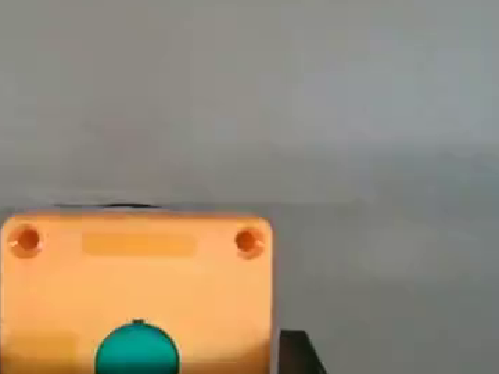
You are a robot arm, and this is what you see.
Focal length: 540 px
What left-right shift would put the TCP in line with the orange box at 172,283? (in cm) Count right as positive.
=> 0.8
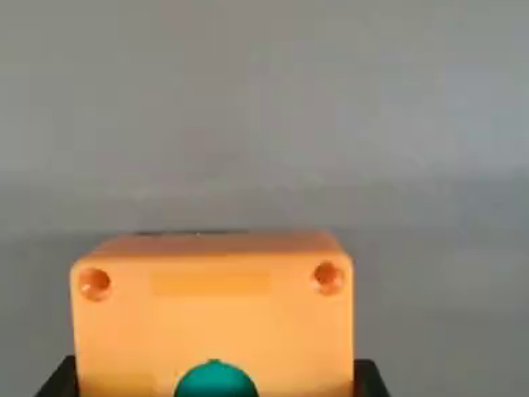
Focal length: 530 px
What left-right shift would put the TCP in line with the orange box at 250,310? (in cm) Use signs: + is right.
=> 0.8
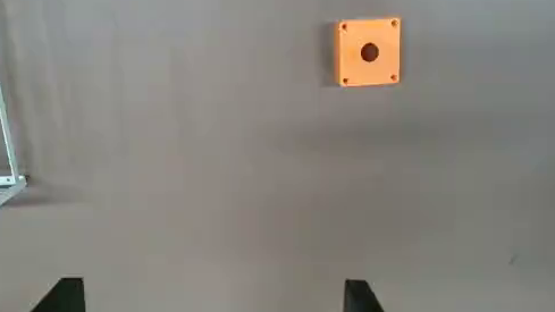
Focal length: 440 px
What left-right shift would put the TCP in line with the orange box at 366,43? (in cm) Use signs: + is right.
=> 15.1
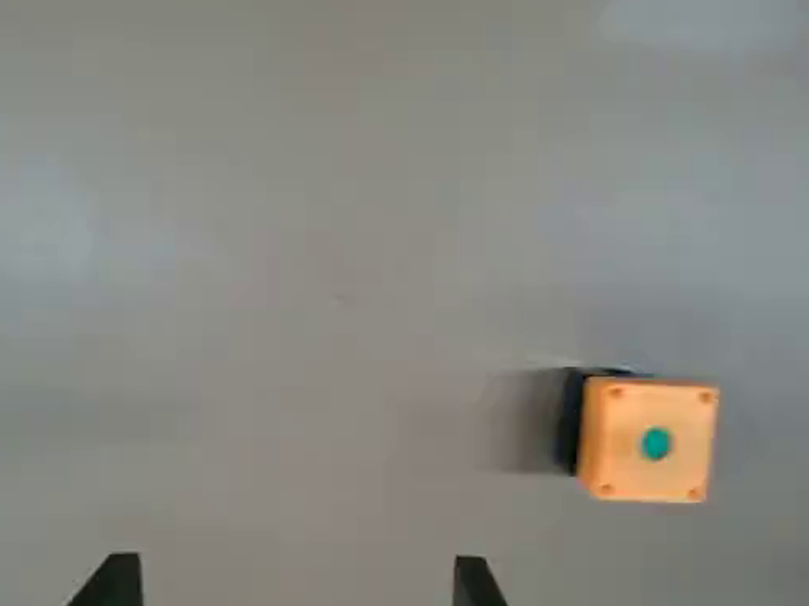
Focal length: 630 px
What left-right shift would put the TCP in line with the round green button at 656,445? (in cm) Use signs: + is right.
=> 21.7
